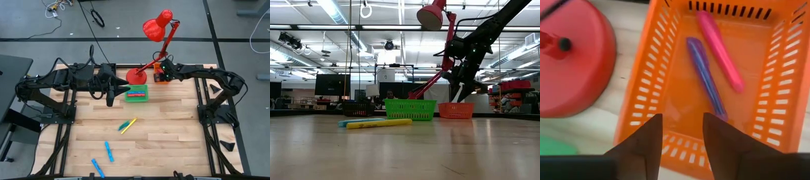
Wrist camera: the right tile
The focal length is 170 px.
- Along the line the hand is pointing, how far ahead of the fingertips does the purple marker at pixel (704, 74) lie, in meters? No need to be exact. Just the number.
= 0.06
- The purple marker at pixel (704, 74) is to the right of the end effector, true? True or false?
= True.
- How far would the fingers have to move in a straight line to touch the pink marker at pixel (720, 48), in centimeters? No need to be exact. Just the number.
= 9
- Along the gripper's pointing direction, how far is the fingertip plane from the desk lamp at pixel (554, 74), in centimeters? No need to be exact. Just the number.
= 8
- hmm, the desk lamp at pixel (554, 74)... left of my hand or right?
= left
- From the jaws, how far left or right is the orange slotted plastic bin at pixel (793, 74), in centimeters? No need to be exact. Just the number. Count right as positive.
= 7
